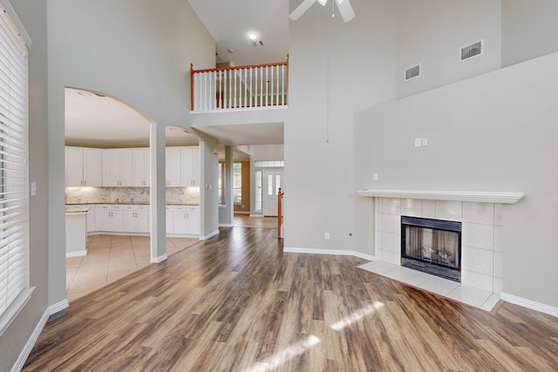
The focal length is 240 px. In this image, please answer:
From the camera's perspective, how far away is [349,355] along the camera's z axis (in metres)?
1.86

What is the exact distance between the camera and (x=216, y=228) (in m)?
6.55

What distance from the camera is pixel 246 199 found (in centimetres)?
1114

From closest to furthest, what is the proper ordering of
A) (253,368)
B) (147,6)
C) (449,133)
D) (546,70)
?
(253,368)
(546,70)
(449,133)
(147,6)

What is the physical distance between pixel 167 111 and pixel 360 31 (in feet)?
12.6

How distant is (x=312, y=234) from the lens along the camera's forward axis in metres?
4.67

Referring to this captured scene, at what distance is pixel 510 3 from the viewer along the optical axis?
316 centimetres

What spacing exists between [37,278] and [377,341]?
3037mm

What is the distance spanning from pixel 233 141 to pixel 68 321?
5.21 m

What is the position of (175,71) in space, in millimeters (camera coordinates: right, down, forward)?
(-1996, -2207, 4629)

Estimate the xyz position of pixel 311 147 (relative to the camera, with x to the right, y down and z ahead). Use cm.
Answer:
(63, -74, 462)

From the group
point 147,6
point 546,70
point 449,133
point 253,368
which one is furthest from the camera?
point 147,6

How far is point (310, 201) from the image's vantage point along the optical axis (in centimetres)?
465

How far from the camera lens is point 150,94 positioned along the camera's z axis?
3891 mm

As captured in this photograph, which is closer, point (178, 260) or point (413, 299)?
point (413, 299)

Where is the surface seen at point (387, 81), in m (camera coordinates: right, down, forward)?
(1.99, -1.92, 4.39)

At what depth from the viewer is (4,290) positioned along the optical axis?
1.58 metres

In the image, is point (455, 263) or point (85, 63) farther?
point (455, 263)

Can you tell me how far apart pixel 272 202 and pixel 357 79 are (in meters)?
6.93

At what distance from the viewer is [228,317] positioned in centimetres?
238

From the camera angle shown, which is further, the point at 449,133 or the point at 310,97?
the point at 310,97

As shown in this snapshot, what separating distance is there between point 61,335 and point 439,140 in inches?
186

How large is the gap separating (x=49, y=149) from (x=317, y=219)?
3.91 m
